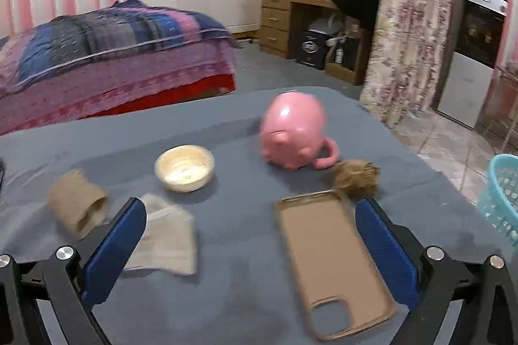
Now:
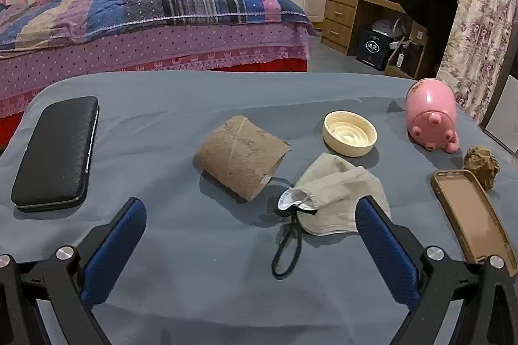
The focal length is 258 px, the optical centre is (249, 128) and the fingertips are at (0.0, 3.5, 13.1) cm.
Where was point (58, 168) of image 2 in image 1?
out of view
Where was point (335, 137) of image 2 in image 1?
[167, 175]
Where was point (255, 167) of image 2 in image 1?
[74, 214]
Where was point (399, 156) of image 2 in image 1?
[243, 184]
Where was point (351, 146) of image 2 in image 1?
[181, 182]
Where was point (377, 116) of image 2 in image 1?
[238, 140]
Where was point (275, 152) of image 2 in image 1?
[88, 200]
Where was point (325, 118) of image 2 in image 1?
[161, 156]
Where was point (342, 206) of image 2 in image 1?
[146, 245]
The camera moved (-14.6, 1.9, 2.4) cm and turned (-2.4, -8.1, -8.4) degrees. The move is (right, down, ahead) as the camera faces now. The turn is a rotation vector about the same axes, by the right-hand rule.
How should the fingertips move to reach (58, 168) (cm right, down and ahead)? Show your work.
Match in image 1: out of view, so can't triangulate
Estimated depth: about 18.0 cm
Right of the camera: about -16.9 cm
Down from the camera: about 3.5 cm
Offset = (right, down, depth) - fingertips = (-16.9, 3.5, 18.0) - (0.0, 3.5, 13.1) = (-16.9, 0.0, 4.9) cm
Is that point where the fingertips would close? no
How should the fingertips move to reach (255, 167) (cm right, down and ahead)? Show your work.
Match in image 1: (74, 214)
Lens distortion: too large to triangulate
Estimated depth: about 18.5 cm
Right of the camera = (x - centre x) * depth / focal length = (255 - 249) * 18.5 / 258 = 0.4 cm
Down from the camera = (y - centre y) * depth / focal length = (167 - 128) * 18.5 / 258 = 2.8 cm
Offset = (right, down, depth) - fingertips = (0.4, 2.8, 18.5) - (0.0, 3.5, 13.1) = (0.4, -0.7, 5.4) cm
Is that point where the fingertips would close? no
